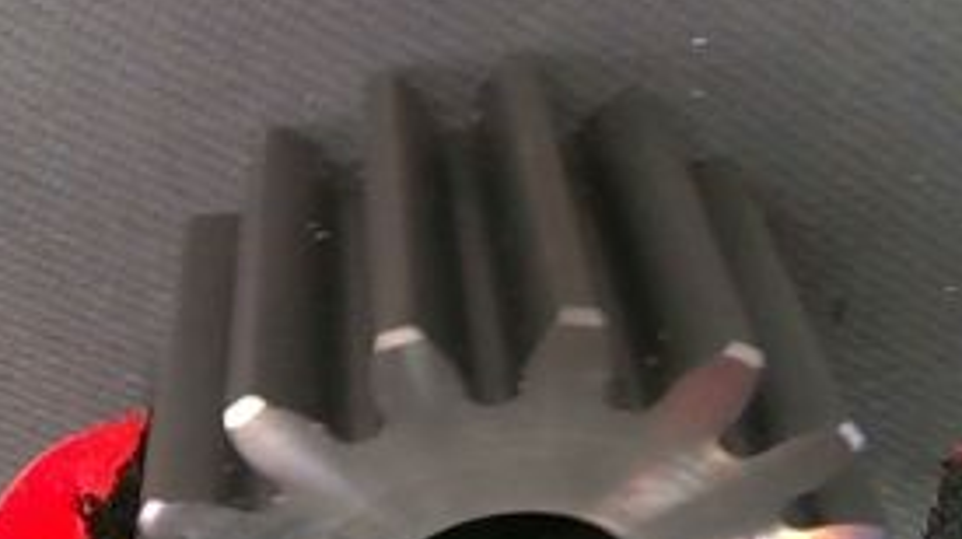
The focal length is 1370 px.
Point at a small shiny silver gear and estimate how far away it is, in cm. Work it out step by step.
Location: (501, 477)
Edges: (161, 378), (878, 519)
Span in pixels = √((878 − 161)² + (519 − 378)²) = 731 px
Actual span ≈ 4.1 cm
Distance from the camera = focal length × actual span ÷ span in pixels = 1370 × 4.1 ÷ 731 = 7.7 cm
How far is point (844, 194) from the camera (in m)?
0.090
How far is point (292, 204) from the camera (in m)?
0.080
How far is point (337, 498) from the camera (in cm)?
7.0
